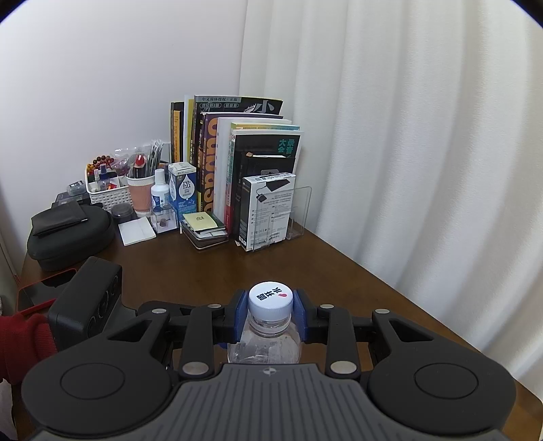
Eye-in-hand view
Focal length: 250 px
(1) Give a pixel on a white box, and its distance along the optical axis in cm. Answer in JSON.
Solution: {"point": [268, 210], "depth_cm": 47.8}
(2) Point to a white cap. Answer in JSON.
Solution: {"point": [270, 300]}
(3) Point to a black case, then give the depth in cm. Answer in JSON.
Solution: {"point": [68, 233], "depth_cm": 38.0}
